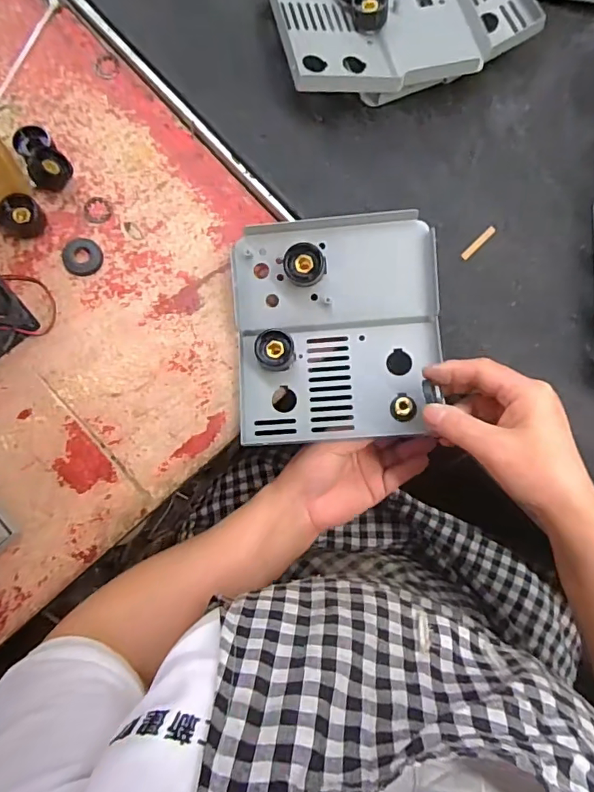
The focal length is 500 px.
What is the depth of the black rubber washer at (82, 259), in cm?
40.8
